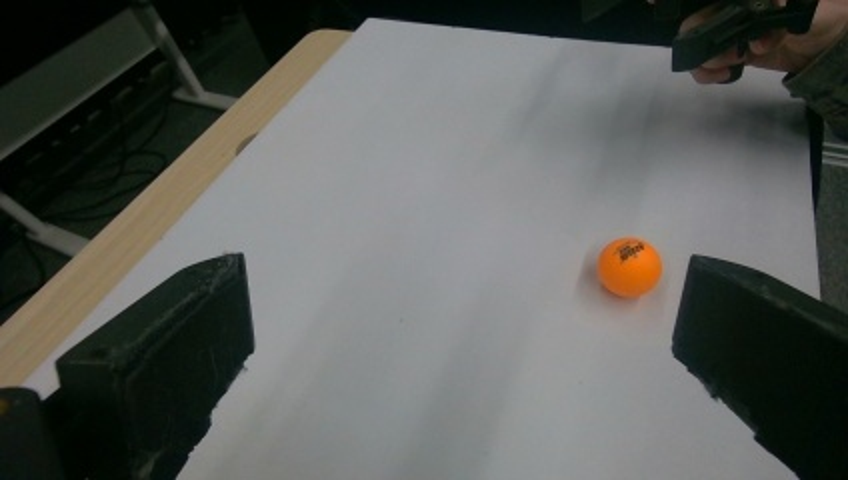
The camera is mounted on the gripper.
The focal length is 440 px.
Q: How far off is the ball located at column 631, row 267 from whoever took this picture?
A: 277 millimeters.
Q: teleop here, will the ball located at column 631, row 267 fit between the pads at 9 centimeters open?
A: Yes
